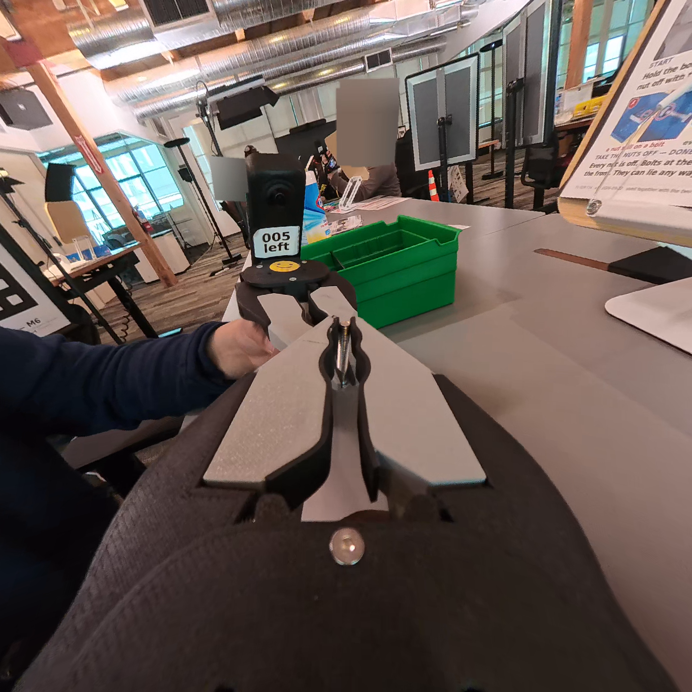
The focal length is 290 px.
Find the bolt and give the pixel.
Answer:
(342,352)

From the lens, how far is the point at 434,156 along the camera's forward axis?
1192 mm

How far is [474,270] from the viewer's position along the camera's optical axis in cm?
49.6

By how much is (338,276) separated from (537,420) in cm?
20.1

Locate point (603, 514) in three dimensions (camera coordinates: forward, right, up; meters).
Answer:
(0.170, 0.151, -0.099)

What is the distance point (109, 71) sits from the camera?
4.382 metres

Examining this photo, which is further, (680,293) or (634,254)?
(634,254)

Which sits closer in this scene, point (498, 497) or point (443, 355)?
point (498, 497)

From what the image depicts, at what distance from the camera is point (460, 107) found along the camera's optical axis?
3.493ft

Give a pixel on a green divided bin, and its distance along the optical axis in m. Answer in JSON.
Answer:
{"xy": [393, 269], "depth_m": 0.370}

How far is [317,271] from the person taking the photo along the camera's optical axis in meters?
0.247

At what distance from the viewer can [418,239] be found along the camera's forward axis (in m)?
0.478

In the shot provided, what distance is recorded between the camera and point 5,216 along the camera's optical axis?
3186 millimetres

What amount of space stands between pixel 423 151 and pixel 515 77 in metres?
0.397

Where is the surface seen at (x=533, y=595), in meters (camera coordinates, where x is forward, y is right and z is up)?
(0.044, 0.029, -0.038)

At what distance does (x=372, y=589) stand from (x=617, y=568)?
0.188 metres

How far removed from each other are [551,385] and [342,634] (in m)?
0.281

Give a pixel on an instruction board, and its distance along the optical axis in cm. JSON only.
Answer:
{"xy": [636, 131], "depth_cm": 24.1}

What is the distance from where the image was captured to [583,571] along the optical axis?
0.050m
